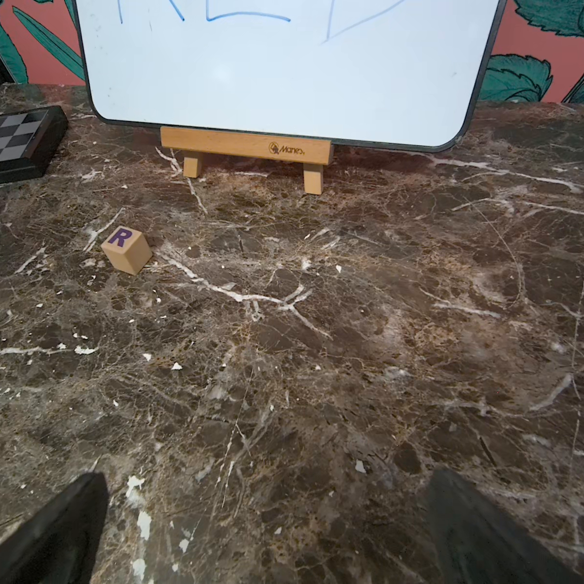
Which way should I jog the tool to line it up with the wooden easel, left or right?
(A) left
(B) right
B
Left/right offset of the letter block at column 128, row 250 with respect to the end effector?
(A) left: 12.8 cm
(B) right: 12.8 cm
A
How far forward until the jaws are level with the wooden easel?
(A) 45.5 cm
(B) 28.9 cm
B
What's the approach distance from the fingertips to the letter block at column 128, row 250?
(A) 23.1 cm
(B) 10.7 cm
A
Q: Based on the wrist camera image, which vertical direction must the end effector shift to point directly at the wooden easel?
(A) down
(B) up
B
